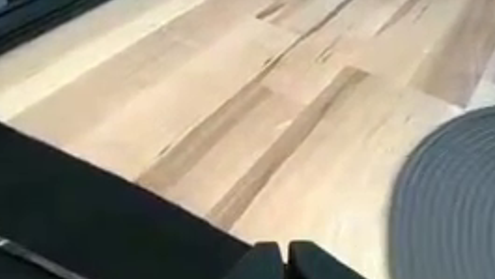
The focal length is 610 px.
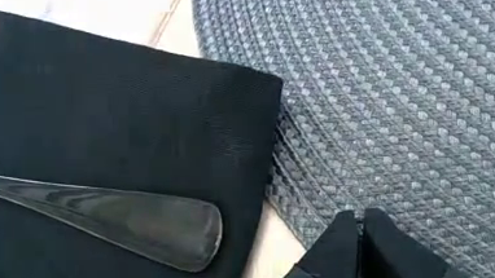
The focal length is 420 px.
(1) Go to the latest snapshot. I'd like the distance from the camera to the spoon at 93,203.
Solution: The spoon at 93,203 appears at a camera distance of 5 inches.
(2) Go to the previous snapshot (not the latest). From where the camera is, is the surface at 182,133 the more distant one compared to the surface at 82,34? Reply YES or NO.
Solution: NO
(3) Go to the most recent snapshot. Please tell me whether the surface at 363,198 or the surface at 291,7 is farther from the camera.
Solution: Given the surface at 363,198 and the surface at 291,7, the farther one from the lens is the surface at 291,7.
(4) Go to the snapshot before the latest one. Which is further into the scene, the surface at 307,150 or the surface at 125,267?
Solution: Of the surface at 307,150 and the surface at 125,267, the more remote from the camera is the surface at 307,150.
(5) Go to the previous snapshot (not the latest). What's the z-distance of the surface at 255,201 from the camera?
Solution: The estimated depth of the surface at 255,201 from the camera is 13 inches.
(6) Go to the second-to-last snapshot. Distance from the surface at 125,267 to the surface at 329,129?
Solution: The 3D distance between the surface at 329,129 and the surface at 125,267 comes to 7 inches.
